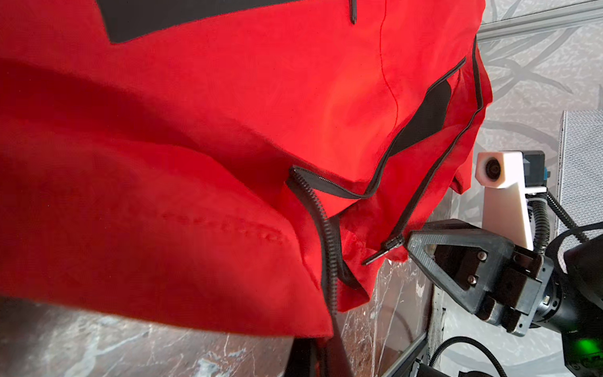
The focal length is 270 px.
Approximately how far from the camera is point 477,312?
8.65 inches

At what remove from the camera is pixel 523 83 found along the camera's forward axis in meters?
0.655

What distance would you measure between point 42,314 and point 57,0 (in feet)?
0.307

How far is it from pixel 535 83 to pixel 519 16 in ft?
0.577

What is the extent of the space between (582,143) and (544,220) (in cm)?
55.4

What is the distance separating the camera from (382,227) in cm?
23.5

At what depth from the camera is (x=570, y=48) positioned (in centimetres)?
60.2

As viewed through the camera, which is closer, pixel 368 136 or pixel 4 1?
pixel 4 1

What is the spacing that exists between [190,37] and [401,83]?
0.656 ft

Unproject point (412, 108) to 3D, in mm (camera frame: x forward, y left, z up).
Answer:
(260, -113, 76)

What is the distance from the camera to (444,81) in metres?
0.293

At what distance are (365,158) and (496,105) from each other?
692 millimetres

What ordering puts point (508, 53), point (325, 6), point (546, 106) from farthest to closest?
1. point (508, 53)
2. point (546, 106)
3. point (325, 6)

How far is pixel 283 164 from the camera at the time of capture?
0.154 metres

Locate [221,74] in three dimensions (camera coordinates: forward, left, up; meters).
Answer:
(0.116, 0.034, 0.046)

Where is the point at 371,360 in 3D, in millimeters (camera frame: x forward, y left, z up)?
(329, -87, -196)

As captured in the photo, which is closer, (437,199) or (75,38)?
(75,38)

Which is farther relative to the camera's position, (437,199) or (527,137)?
(527,137)

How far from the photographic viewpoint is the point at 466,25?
290 millimetres

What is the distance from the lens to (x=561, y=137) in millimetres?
512

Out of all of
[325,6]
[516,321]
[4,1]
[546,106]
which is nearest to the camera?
[4,1]

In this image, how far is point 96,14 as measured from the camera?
0.083 m

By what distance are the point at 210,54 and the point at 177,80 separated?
0.058 ft
